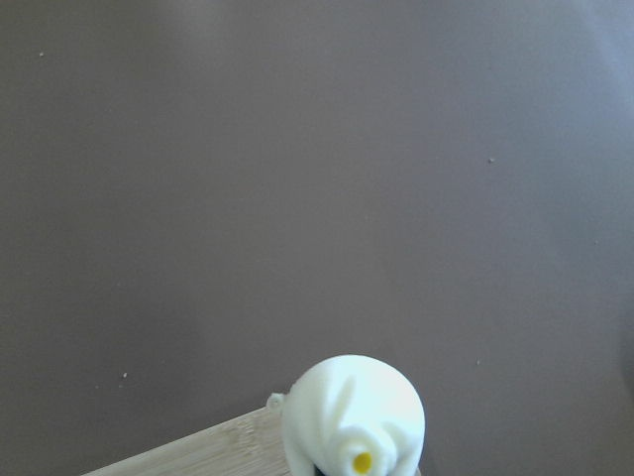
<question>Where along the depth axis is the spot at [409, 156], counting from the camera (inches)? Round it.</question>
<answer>13 inches</answer>
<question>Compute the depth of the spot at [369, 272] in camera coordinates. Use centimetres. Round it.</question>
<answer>30 centimetres</answer>
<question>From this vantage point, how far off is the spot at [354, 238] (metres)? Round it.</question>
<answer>0.30 metres</answer>
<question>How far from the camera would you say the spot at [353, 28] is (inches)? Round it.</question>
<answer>14 inches</answer>
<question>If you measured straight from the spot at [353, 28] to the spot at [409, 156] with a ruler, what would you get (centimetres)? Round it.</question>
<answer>11 centimetres</answer>
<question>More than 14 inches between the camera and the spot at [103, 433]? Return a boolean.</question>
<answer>false</answer>
